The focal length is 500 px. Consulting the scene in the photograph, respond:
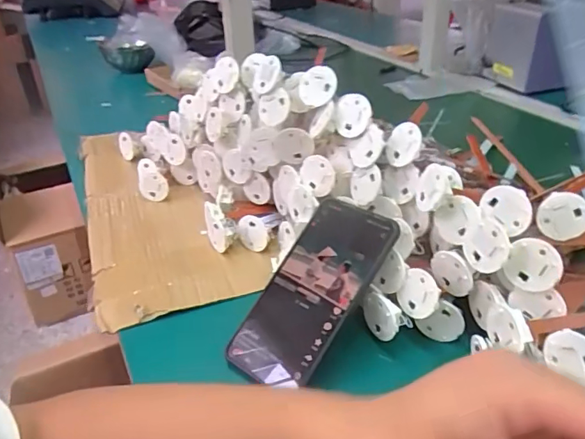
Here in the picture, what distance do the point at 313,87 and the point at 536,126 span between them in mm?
651

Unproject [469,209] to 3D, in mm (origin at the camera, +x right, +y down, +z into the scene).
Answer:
(138, -8, 385)

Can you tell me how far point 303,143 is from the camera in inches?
17.99

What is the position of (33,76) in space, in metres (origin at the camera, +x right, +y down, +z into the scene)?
(-1.188, -0.657, 2.274)

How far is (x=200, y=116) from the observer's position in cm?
57.2

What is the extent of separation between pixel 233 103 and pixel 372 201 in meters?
0.201

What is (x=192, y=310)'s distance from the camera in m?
0.451

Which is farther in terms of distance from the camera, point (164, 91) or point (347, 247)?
point (164, 91)

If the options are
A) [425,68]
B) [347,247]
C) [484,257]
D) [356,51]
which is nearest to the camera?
[484,257]

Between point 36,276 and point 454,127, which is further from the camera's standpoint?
point 36,276

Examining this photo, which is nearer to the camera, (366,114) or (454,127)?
(366,114)

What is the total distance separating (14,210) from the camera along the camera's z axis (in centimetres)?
138.5

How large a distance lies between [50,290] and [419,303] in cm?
125.2

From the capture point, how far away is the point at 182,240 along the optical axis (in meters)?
0.540

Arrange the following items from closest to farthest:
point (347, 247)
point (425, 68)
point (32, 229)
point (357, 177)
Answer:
point (347, 247) < point (357, 177) < point (425, 68) < point (32, 229)

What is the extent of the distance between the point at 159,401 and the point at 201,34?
1.072m

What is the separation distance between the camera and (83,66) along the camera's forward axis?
3.716 feet

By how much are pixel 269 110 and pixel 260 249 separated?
141 mm

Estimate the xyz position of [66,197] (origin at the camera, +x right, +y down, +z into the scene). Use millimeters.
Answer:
(-628, -61, 1374)

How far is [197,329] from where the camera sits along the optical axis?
458mm

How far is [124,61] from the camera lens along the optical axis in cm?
100.2

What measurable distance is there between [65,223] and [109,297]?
1.032 meters

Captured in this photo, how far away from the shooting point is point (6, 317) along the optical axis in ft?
4.573
